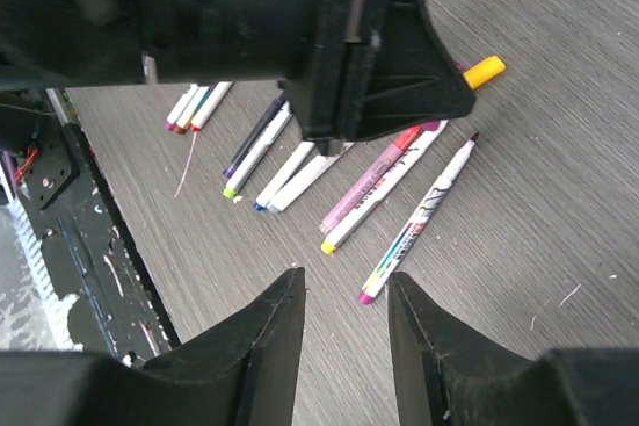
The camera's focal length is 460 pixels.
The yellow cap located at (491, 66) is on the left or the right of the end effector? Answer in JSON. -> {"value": "right"}
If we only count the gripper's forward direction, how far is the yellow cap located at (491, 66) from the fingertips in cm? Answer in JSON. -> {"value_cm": 18.2}
